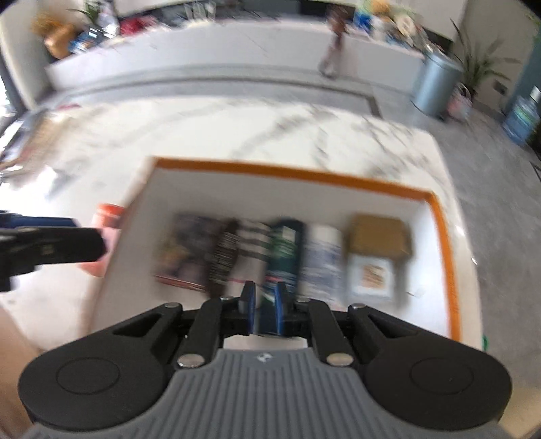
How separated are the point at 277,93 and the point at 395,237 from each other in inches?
48.08

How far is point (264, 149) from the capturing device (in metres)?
0.373

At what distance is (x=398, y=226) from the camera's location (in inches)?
9.43

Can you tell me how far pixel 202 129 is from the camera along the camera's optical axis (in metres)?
0.404

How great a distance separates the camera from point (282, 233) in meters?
0.271

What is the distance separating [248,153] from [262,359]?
0.349 meters

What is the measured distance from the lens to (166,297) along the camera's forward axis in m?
0.250

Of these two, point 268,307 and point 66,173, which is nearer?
point 268,307

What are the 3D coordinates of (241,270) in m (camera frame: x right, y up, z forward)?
(-0.033, -0.042, 0.260)

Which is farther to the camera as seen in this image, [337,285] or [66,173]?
[66,173]

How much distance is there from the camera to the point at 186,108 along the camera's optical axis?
17.66 inches

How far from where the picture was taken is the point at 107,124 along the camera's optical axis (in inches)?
17.75

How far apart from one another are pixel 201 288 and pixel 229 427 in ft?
0.735

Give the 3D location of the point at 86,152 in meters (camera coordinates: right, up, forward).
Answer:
(-0.398, 0.167, 0.408)

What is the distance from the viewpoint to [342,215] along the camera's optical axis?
25.8 cm

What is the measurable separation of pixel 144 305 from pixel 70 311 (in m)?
0.143

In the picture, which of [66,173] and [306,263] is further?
[66,173]
